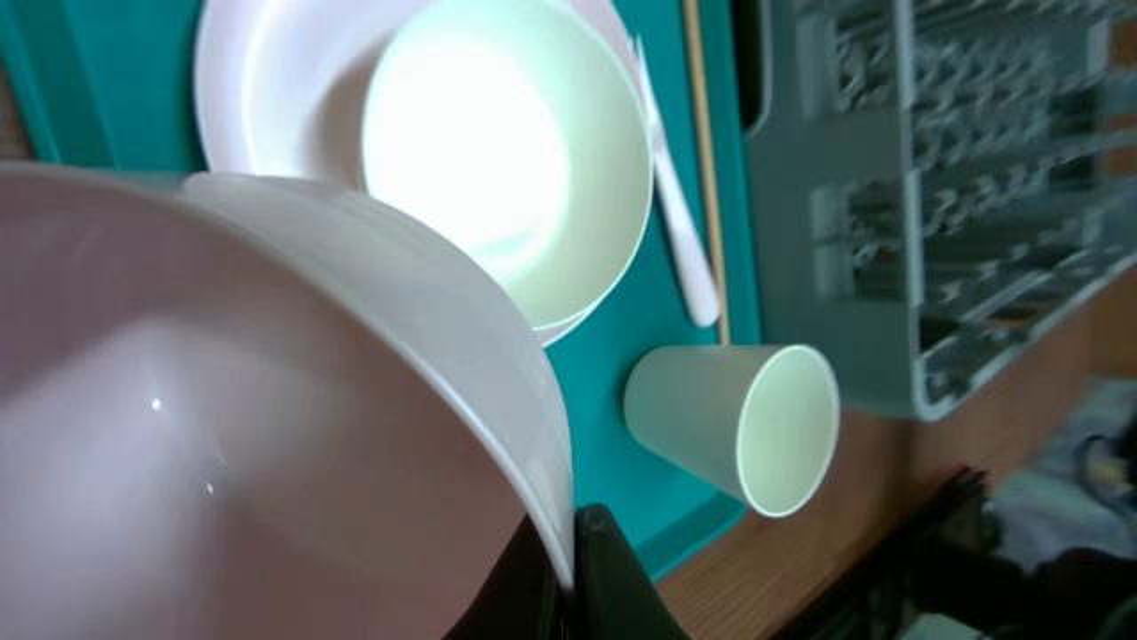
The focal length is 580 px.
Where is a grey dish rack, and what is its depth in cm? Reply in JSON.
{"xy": [946, 212], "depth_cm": 47.6}
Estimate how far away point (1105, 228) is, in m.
0.55
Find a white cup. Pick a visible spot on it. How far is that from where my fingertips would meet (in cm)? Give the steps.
Where the fingertips would meet: pixel (564, 526), depth: about 9.5 cm
White cup: pixel (732, 408), depth: about 23.9 cm
Forward = object depth - fingertip depth = 23.9 - 9.5 = 14.4 cm
Right of the fingertips: about 6.8 cm
Down from the fingertips: about 0.2 cm
Straight-line distance = sqrt(forward^2 + right^2 + down^2) = sqrt(14.4^2 + 6.8^2 + 0.2^2) = 15.9 cm
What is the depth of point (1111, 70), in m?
0.53
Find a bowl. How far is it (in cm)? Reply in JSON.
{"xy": [507, 157], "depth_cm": 24.9}
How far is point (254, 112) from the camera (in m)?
0.19
